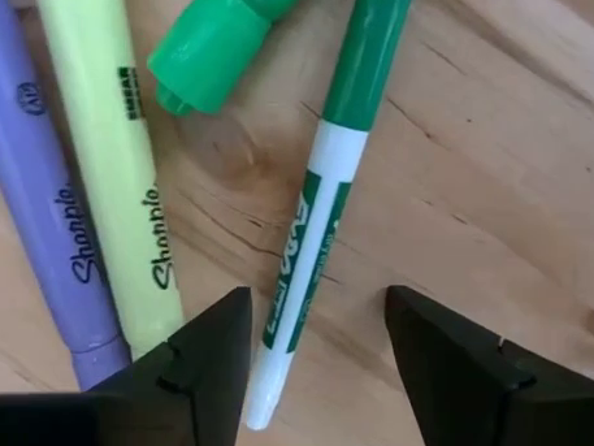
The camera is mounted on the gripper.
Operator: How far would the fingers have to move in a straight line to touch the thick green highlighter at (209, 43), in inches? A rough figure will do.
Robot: It measures 3 in.
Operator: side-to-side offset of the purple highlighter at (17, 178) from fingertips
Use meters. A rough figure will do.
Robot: Something like 0.07 m to the left.
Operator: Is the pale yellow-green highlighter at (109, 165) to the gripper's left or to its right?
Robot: That's left.
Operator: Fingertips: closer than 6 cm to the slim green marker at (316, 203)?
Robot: yes
